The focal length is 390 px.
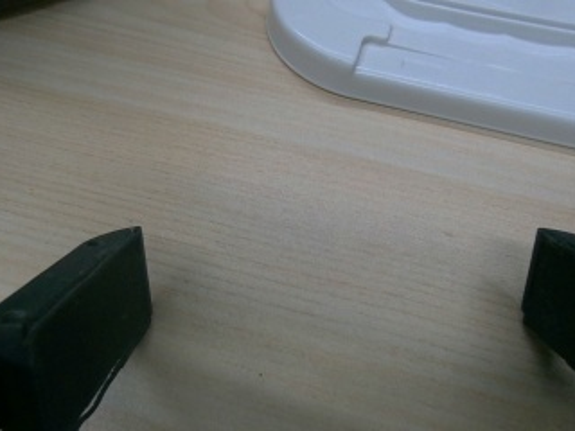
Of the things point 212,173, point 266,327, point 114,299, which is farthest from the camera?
point 212,173

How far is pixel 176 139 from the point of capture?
0.123m

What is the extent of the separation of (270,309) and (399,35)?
0.097 m

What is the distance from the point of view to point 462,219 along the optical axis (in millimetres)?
107

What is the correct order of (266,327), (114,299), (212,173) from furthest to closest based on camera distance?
(212,173), (266,327), (114,299)

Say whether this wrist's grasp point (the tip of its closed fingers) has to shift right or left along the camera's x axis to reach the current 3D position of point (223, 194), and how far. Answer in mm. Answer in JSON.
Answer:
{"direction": "left", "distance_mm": 31}

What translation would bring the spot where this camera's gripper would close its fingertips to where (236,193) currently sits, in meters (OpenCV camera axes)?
(-0.027, -0.013, 0.001)

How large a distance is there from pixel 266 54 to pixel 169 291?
0.292 ft

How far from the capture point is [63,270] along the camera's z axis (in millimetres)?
63

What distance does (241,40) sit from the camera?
14.3 centimetres

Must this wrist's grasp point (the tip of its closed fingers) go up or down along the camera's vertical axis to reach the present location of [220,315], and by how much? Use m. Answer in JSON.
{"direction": "down", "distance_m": 0.018}

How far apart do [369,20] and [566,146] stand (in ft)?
0.245

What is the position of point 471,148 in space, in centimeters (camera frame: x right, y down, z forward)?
(5.7, -2.1, 11.8)

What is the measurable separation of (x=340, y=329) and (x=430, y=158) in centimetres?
5.9

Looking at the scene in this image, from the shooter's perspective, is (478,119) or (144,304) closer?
(144,304)

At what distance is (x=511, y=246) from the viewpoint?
0.103 metres

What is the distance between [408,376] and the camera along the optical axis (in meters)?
0.089

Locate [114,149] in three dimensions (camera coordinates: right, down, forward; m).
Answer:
(-0.053, -0.020, 0.121)

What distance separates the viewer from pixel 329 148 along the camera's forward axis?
12.0 centimetres

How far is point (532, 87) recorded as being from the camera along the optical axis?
0.382 feet

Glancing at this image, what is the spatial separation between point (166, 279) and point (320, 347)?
4.3 centimetres

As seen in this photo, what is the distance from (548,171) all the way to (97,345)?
0.125 meters

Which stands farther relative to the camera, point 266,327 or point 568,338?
point 266,327

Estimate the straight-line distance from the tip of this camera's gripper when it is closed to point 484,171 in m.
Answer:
0.050

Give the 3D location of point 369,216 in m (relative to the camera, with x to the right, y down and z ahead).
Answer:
(0.023, 0.000, 0.109)

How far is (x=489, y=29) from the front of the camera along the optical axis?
130 mm

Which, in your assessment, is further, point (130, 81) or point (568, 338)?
point (130, 81)
